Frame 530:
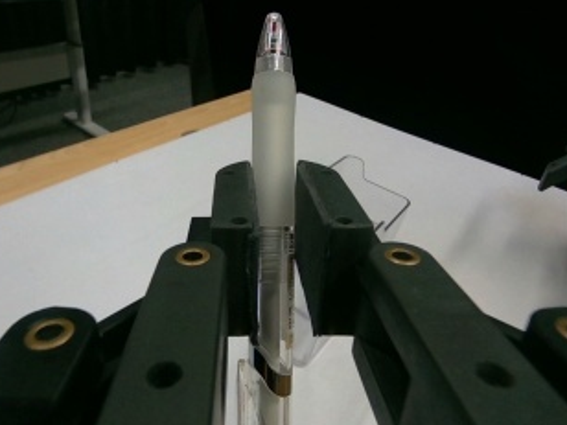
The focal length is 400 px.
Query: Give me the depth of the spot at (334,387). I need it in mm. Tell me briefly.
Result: 277 millimetres or so.
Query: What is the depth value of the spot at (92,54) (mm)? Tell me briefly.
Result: 2235 millimetres, roughly.
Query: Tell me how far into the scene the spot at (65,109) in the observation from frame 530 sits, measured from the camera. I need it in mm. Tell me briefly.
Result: Approximately 2020 millimetres.
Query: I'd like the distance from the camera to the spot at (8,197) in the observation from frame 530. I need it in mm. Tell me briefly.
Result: 397 millimetres.
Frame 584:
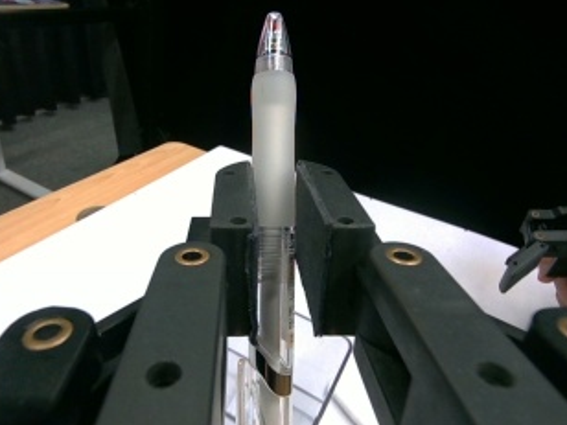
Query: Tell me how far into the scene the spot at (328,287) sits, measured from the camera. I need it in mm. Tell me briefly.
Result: 85 millimetres, roughly.
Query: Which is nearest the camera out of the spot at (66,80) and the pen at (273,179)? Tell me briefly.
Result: Going with the pen at (273,179).
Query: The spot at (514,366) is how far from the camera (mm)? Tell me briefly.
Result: About 53 millimetres from the camera.
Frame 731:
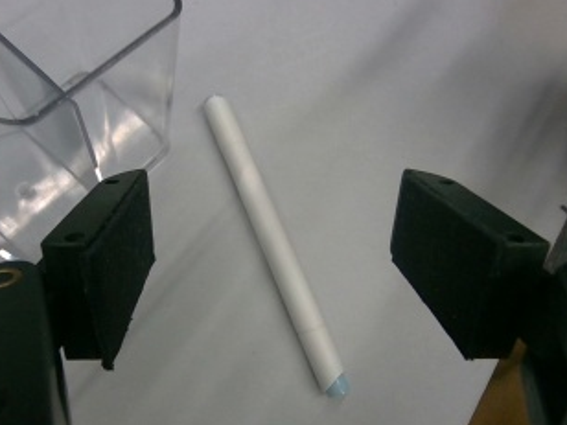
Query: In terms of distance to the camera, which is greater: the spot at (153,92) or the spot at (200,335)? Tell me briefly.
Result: The spot at (200,335), by depth.
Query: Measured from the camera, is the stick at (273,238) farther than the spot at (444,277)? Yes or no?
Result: Yes
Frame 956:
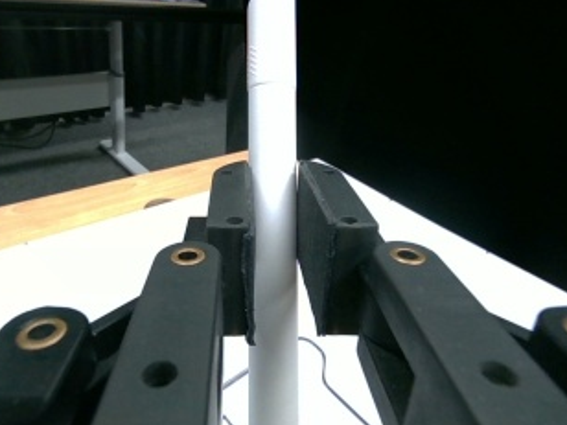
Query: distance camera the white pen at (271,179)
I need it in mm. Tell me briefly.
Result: 100 millimetres from the camera.
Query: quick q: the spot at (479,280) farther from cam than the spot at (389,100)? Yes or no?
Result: No
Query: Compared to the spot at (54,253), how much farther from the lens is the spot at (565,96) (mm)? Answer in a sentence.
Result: It's 257 millimetres farther away.
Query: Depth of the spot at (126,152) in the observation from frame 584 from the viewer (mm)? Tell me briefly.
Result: 1570 millimetres from the camera.
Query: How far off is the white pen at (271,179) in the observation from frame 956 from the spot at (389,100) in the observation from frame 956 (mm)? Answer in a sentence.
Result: It's about 791 millimetres.
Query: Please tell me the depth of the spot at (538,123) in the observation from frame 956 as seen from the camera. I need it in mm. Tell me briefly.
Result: 622 millimetres.
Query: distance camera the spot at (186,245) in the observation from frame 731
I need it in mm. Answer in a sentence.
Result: I'd estimate 179 millimetres.
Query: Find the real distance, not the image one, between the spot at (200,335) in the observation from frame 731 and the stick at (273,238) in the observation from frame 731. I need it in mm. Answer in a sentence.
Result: I get 53 millimetres.
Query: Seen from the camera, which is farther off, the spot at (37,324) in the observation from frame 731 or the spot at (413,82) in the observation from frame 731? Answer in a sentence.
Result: The spot at (413,82) in the observation from frame 731 is deeper.
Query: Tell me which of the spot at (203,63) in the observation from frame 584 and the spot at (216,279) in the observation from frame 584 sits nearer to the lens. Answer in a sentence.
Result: The nearer one is the spot at (216,279) in the observation from frame 584.
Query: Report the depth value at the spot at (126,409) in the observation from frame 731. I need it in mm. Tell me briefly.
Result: Close to 152 millimetres.
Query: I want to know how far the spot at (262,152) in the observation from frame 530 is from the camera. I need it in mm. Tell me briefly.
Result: Approximately 119 millimetres.
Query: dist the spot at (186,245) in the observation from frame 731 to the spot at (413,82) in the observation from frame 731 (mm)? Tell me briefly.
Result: Looks like 167 millimetres.
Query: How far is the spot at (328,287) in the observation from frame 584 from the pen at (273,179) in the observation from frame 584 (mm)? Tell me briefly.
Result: Straight line: 41 millimetres.
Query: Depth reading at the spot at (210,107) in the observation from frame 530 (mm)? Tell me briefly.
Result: Looks like 681 millimetres.
